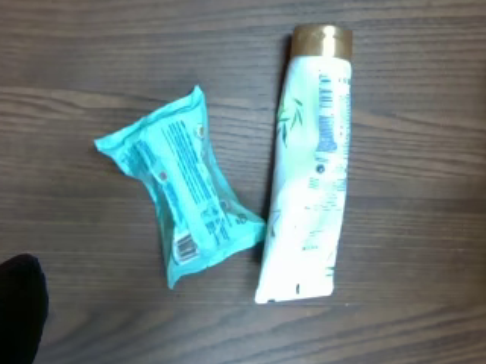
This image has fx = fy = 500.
Prompt: If the camera had to dodge the white tube, which way should it dodge, left or right?
Response: left

Prompt: Suppose someone exchanges the positions of the green packet at (161, 149) and the white tube; where would the white tube sit relative to the green packet at (161, 149) in the photo, right or left?
Response: left

Prompt: Which side of the green packet at (161, 149), left or right from the camera's view, can a gripper come in from sideways with no risk of bumping the gold cap at (319, 40)?
Response: left

